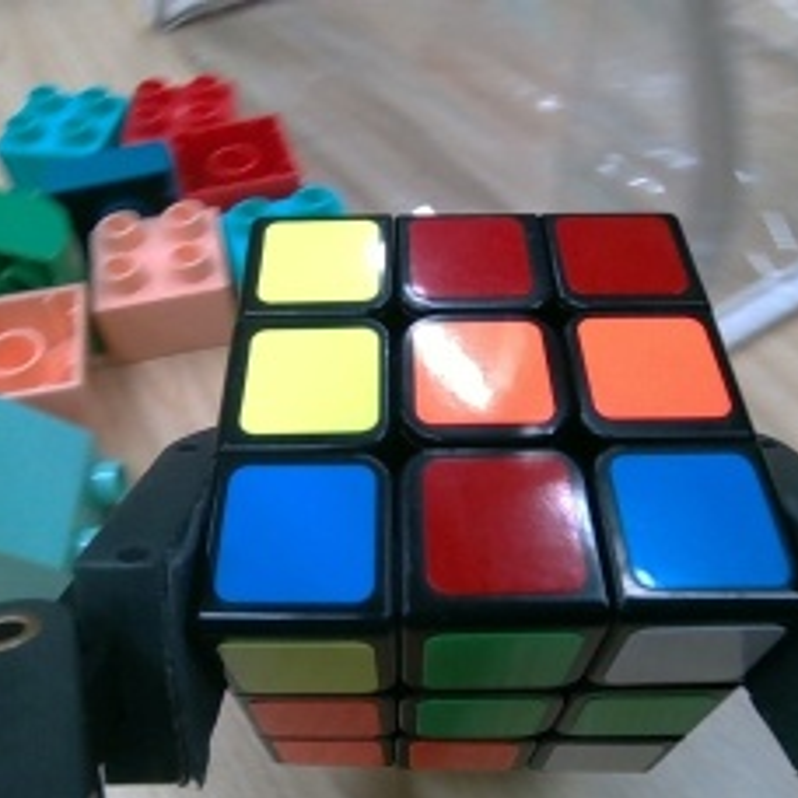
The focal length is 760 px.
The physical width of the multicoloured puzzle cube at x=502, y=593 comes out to 54mm.
